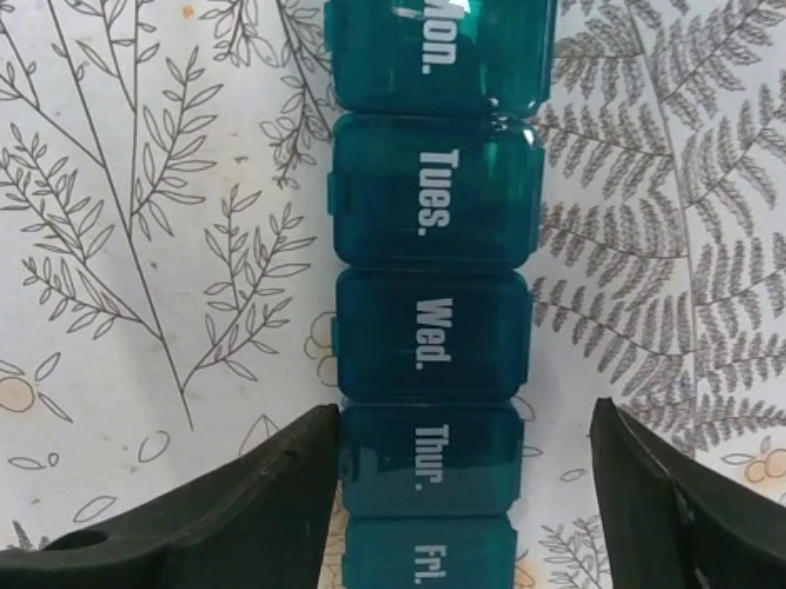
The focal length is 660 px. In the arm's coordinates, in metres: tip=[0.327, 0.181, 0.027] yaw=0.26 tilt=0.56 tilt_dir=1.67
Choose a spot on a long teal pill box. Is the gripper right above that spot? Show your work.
Long teal pill box: at (439, 24)
Going straight down, the gripper lands at: (465, 415)
Gap right in the image: about -0.005 m
Gap up in the image: about 0.080 m
Image right, in the arm's axes = (cos(yaw), sin(yaw)) = (cos(0.26), sin(0.26)) = (0.966, 0.257)
Image up, in the arm's axes = (-sin(yaw), cos(yaw)) = (-0.257, 0.966)
Move = gap right * image right + gap up * image up = -0.005 * (0.966, 0.257) + 0.080 * (-0.257, 0.966) = (-0.025, 0.076) m
New position = tip + move = (0.327, 0.181) + (-0.025, 0.076) = (0.302, 0.257) m
Length of the move = sqrt((-0.025)^2 + 0.076^2) = 0.080 m
Lined up (within 0.02 m)? 0.080 >= 0.02, so no
